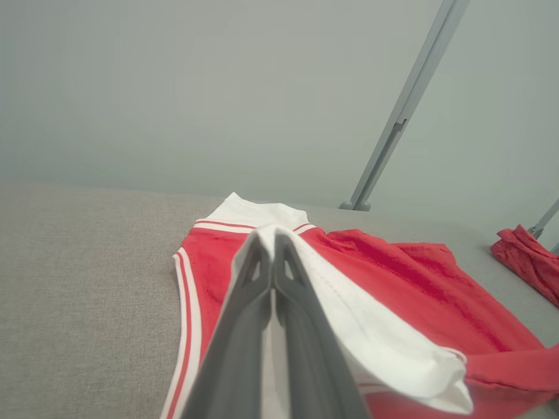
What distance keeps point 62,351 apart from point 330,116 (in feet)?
2.19

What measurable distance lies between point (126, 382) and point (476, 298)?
377 millimetres

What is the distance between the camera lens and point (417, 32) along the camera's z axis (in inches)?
25.74

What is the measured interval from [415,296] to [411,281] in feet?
0.08

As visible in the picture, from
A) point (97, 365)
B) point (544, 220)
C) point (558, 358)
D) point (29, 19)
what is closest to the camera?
point (97, 365)

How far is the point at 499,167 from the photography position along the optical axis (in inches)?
37.27

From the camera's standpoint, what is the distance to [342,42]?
61.6cm

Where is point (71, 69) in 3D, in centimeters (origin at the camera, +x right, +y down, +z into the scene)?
(-36.4, -24.6, 49.4)

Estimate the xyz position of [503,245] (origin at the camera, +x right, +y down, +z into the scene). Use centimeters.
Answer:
(39.0, 6.3, 48.5)

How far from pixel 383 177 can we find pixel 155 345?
0.80 meters

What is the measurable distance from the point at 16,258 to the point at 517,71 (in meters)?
1.10

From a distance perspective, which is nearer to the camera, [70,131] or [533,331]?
[533,331]

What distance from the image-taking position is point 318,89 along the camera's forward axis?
0.66 m

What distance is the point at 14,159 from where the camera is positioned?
1.772 feet

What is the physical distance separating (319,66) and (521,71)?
0.60 m

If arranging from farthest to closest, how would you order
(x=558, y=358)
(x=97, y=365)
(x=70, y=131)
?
(x=70, y=131) → (x=558, y=358) → (x=97, y=365)

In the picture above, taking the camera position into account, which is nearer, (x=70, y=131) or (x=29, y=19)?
(x=29, y=19)

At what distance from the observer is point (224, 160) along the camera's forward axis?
26.57 inches

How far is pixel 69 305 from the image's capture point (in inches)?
7.90

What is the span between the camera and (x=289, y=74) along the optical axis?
617 millimetres

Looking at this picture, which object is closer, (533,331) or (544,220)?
(533,331)

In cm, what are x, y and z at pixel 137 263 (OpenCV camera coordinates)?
(-12.9, 4.9, 25.4)

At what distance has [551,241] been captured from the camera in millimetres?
1133
